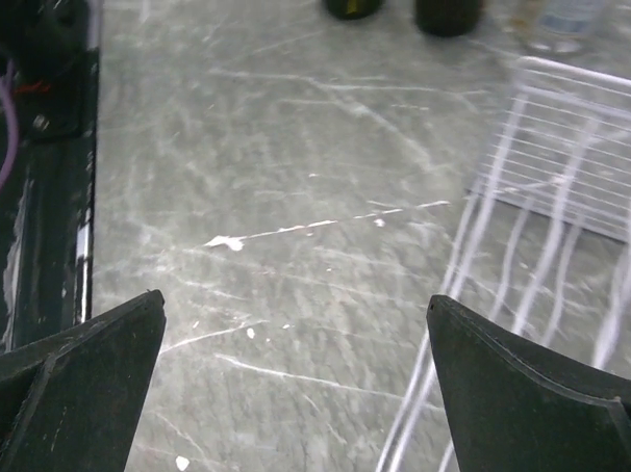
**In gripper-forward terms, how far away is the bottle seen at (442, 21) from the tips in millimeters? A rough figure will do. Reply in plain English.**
Still 375 mm.

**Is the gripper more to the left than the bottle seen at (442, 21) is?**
Yes.

